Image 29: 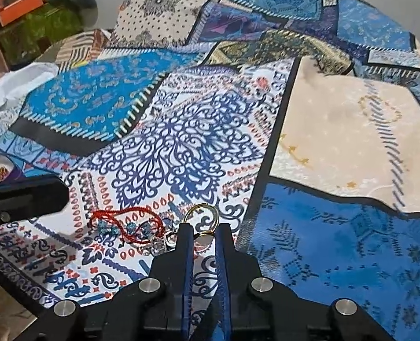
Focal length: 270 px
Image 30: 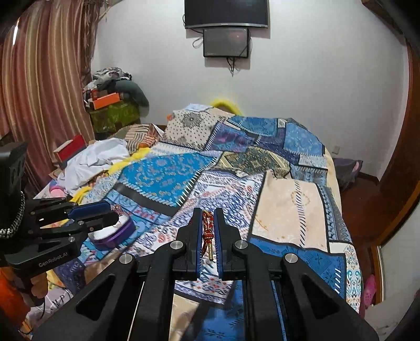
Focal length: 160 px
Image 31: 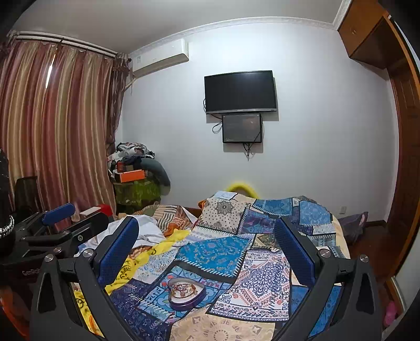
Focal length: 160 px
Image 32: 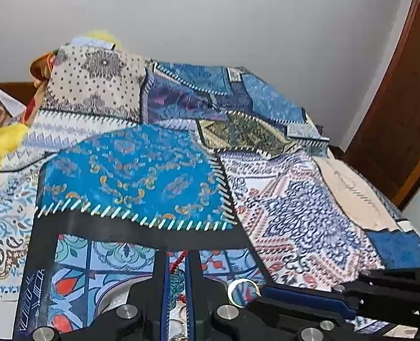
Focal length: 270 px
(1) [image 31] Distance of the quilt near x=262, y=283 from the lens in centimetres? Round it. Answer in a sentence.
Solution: The camera sees the quilt near x=262, y=283 at a depth of 32 cm.
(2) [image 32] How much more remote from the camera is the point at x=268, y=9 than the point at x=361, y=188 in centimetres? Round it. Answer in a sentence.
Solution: Measured from the camera, the point at x=268, y=9 sits behind the point at x=361, y=188 by 94 cm.
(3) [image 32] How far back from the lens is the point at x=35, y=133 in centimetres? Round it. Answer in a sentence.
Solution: The camera sees the point at x=35, y=133 at a depth of 43 cm.
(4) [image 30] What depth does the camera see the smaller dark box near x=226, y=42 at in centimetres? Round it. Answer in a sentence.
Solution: Seen from the camera, the smaller dark box near x=226, y=42 lies at a depth of 102 cm.
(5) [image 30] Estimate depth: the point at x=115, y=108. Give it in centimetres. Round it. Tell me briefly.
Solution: The point at x=115, y=108 sits 138 cm from the camera.
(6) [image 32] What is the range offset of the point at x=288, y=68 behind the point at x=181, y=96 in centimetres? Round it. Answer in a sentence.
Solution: The extra depth of the point at x=288, y=68 over the point at x=181, y=96 is 100 cm.
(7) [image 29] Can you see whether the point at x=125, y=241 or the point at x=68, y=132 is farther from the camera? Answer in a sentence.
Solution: Looking at the point at x=125, y=241 and the point at x=68, y=132, the one further back is the point at x=68, y=132.
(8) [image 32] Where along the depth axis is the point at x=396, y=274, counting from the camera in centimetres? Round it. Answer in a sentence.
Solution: The range from the camera to the point at x=396, y=274 is 14 cm.
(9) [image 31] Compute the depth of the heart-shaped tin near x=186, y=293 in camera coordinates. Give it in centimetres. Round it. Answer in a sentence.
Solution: Seen from the camera, the heart-shaped tin near x=186, y=293 lies at a depth of 32 cm.
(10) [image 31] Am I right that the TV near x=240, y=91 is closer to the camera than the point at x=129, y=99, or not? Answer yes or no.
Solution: Yes.
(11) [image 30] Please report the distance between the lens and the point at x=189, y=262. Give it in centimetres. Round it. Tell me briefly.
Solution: The point at x=189, y=262 is at a depth of 7 cm.
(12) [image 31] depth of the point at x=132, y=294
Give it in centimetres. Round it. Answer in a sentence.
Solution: Measured from the camera, the point at x=132, y=294 is 33 cm away.
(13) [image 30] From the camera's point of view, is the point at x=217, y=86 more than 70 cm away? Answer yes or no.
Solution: Yes.
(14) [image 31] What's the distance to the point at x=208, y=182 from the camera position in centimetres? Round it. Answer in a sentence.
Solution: Seen from the camera, the point at x=208, y=182 lies at a depth of 183 cm.
